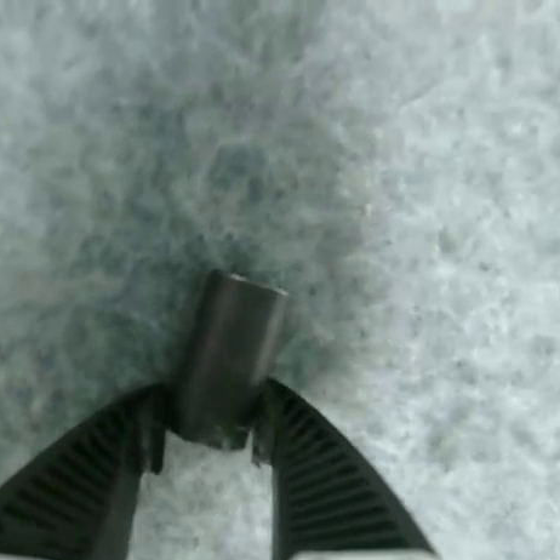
i need the depth for the dark sleeve
Report lengths in m. Digits only.
Answer: 0.102
Along its longest axis, how long is the dark sleeve? Report lengths in m. Digits only.
Answer: 0.034
teleop here, will the dark sleeve fit between the pads at 0.04 meters open? Write 1 for yes and 0 for no.
Answer: 1
